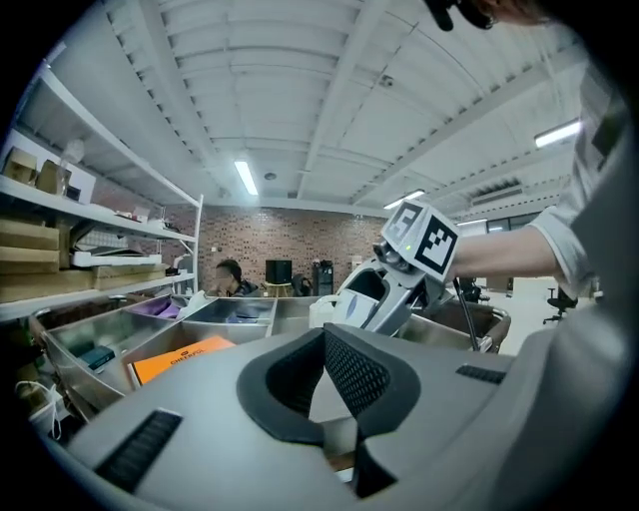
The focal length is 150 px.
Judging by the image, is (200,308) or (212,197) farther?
(212,197)

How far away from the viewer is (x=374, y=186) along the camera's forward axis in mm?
2933

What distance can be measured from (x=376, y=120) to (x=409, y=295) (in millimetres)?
2177

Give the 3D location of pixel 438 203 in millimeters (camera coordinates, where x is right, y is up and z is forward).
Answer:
(3231, 1320, 3425)

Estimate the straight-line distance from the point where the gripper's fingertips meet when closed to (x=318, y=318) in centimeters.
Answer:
26.0

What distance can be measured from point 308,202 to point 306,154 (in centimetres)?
143.7

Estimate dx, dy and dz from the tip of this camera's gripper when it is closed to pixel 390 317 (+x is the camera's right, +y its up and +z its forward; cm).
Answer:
(6.9, -2.2, 4.1)

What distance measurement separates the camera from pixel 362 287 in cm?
24.9

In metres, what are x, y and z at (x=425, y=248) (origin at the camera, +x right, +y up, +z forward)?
(0.109, 0.003, 0.139)

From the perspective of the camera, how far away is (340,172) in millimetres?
2702

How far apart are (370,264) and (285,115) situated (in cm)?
206.7

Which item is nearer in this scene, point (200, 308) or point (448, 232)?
point (448, 232)

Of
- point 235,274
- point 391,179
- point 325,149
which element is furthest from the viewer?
point 391,179

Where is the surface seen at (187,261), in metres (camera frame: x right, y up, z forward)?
(-2.643, -0.220, 2.371)

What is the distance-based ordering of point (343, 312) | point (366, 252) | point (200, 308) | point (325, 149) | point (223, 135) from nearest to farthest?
point (343, 312) < point (200, 308) < point (223, 135) < point (325, 149) < point (366, 252)

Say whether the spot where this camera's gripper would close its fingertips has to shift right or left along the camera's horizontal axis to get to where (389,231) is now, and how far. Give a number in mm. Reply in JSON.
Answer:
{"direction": "right", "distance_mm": 83}

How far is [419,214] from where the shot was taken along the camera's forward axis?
142mm

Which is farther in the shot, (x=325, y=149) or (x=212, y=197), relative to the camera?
(x=212, y=197)

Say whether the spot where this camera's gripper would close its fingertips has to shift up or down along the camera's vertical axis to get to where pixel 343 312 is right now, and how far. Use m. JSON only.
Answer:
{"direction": "down", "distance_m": 0.033}

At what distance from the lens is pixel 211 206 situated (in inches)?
112.90

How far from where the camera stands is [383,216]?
13.870 ft

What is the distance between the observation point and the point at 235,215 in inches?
119.12

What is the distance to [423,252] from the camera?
5.50 inches

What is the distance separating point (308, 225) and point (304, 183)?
104.0cm

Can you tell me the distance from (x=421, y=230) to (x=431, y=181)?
12.022ft

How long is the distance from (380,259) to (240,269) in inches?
43.87

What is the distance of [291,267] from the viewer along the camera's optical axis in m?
2.983
